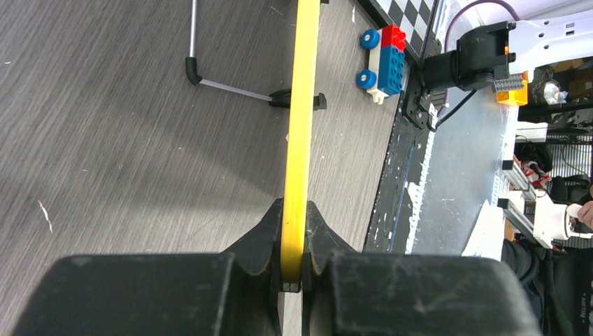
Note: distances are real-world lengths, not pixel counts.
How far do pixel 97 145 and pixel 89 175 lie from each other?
2.5 centimetres

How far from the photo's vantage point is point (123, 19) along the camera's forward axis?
25.7 centimetres

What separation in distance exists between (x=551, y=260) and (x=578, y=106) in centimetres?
264.6

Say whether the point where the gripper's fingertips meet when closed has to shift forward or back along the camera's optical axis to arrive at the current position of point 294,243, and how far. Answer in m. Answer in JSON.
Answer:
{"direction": "back", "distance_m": 0.058}

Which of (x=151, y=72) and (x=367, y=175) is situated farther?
(x=367, y=175)

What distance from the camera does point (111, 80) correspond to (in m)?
0.25

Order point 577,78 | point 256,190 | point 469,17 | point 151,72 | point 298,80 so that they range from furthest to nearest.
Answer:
1. point 577,78
2. point 469,17
3. point 256,190
4. point 151,72
5. point 298,80

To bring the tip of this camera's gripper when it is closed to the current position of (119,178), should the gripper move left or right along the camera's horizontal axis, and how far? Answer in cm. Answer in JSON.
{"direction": "left", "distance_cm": 14.8}

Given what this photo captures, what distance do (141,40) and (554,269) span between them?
147.7 centimetres

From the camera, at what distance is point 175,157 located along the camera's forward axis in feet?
0.93

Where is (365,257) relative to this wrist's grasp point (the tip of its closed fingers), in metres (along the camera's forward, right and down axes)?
(-0.114, 0.010, -0.008)

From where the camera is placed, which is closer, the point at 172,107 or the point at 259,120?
the point at 172,107

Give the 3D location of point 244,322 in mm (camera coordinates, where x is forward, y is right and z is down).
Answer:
(43, -7, 22)

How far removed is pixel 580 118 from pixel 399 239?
3489 millimetres

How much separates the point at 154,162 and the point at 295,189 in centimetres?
22.4

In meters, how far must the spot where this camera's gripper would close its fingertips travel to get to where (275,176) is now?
0.21

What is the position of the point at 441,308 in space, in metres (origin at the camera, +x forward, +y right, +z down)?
(0.031, 0.015, 0.014)

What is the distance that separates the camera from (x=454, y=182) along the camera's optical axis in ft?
2.14

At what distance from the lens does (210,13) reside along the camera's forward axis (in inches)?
12.09

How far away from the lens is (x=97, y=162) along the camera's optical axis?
0.24 metres

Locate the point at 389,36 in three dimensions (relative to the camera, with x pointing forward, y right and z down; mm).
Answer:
(438, 136, -195)

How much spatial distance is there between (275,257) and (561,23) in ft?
1.75

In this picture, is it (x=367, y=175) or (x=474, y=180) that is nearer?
(x=367, y=175)

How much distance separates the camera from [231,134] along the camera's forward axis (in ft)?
1.05

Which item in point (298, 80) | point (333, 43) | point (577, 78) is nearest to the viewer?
point (298, 80)

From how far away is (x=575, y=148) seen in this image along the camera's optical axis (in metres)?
2.87

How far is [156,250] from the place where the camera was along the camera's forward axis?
27.3 cm
